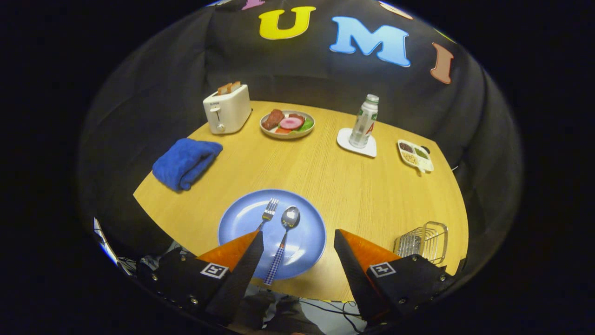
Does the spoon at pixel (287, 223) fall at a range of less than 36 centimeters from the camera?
Yes.
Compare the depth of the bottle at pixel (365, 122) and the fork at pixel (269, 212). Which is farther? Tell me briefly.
The bottle is further.
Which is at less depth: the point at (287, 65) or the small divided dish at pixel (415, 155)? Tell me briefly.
It's the small divided dish at pixel (415, 155).
